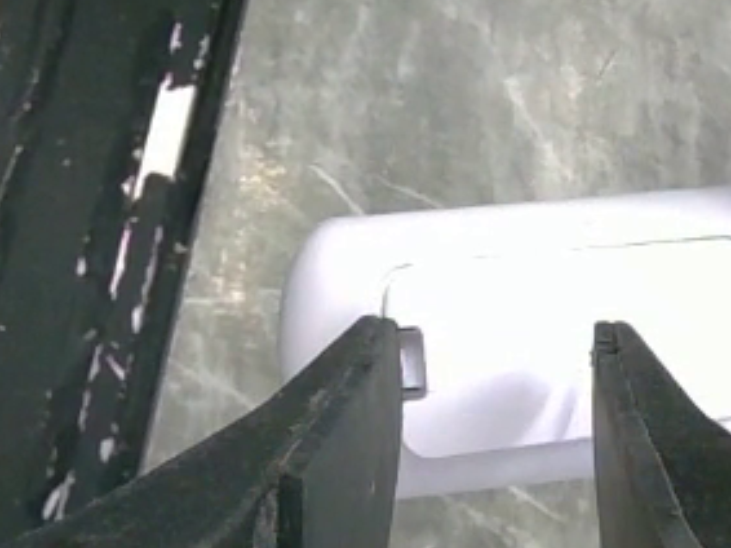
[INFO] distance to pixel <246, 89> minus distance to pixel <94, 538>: 10.9 inches
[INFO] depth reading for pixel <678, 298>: 6.7 inches
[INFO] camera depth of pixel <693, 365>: 6.6 inches
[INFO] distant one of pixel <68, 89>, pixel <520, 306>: pixel <68, 89>
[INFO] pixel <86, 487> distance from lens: 13.1 inches
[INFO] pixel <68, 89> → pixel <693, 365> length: 9.1 inches
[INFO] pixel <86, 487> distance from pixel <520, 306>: 7.8 inches
